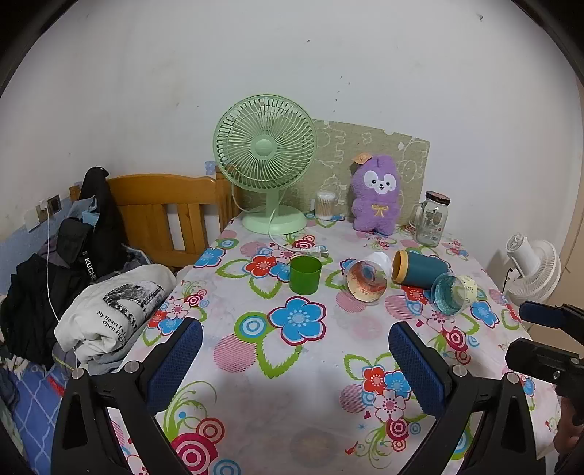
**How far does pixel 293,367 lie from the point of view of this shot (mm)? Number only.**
248

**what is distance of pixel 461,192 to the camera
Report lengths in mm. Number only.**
580

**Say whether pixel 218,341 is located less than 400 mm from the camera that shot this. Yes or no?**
yes

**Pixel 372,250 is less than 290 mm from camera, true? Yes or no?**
no

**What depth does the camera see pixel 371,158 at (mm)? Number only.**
554

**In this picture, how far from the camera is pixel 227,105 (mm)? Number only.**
536

